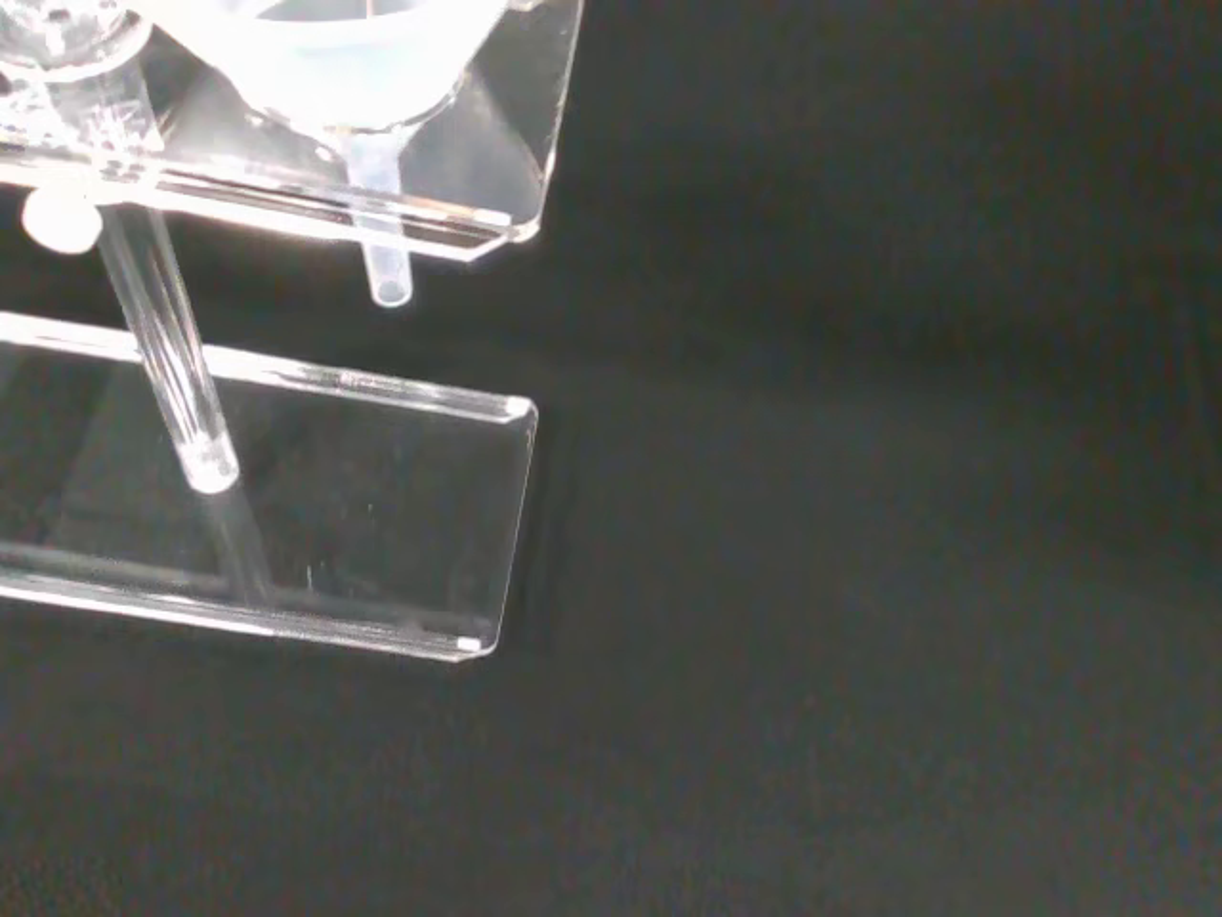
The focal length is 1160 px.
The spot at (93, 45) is 183 mm above the table.
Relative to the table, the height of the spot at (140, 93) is 182 mm.
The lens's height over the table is 344 mm.
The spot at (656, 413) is 0 mm above the table.
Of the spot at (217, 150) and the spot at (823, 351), the spot at (823, 351) is lower.
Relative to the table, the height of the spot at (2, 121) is 180 mm.
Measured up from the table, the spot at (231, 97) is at 184 mm.
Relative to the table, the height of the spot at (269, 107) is 189 mm.
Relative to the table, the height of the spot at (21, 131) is 180 mm.
